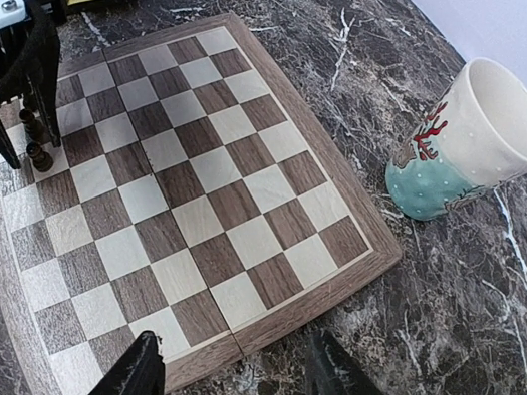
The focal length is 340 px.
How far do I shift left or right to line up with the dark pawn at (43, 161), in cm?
14.4 cm to the left

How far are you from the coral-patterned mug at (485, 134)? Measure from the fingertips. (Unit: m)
Roughly 0.195 m

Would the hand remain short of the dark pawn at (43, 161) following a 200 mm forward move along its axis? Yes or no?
No

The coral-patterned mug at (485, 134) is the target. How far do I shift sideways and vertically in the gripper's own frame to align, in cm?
15.9 cm to the right; 3.3 cm up

